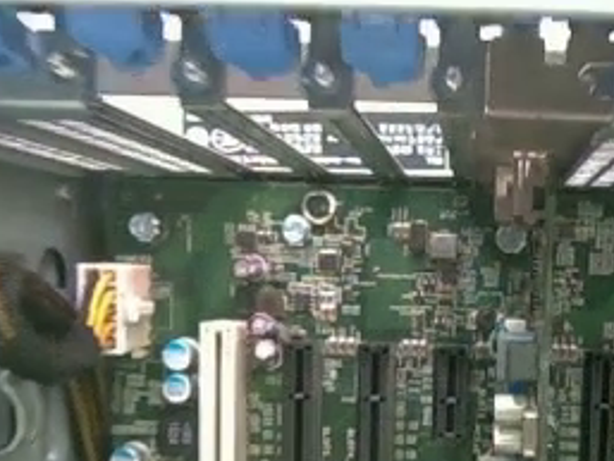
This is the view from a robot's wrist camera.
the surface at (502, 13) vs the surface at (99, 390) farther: surface at (99, 390)
